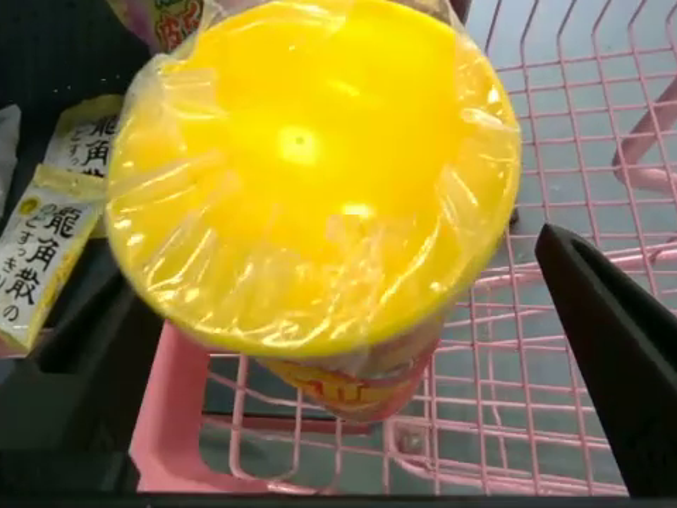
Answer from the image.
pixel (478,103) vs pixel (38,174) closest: pixel (478,103)
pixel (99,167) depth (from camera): 20 in
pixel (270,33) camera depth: 3 in
